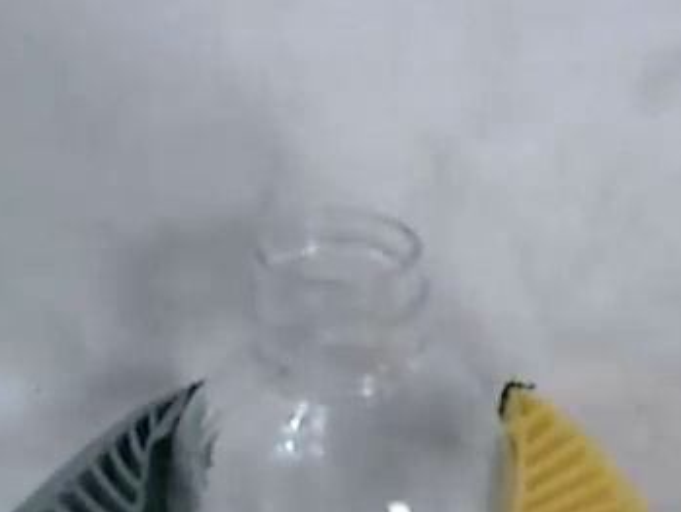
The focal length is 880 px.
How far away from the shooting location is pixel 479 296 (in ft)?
0.404

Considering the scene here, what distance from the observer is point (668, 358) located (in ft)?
0.416

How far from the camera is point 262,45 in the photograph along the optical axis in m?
0.109

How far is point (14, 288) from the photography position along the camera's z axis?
121mm

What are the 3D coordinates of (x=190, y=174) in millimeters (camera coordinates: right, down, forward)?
(-20, -11, 115)

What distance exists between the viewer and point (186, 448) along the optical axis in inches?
5.12

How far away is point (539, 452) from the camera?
0.124 meters

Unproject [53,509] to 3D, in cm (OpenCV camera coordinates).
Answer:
(-3.6, 3.2, 11.0)

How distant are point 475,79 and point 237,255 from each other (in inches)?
1.54

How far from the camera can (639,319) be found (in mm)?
124

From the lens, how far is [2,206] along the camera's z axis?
0.116 meters

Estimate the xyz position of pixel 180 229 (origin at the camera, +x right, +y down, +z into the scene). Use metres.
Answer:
(-0.022, -0.004, 0.118)

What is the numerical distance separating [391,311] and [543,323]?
2.2 cm

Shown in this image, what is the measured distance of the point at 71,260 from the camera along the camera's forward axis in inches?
4.70

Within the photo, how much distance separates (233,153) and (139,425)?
0.141 feet

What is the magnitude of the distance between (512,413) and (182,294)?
52 millimetres

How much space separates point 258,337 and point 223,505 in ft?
0.084
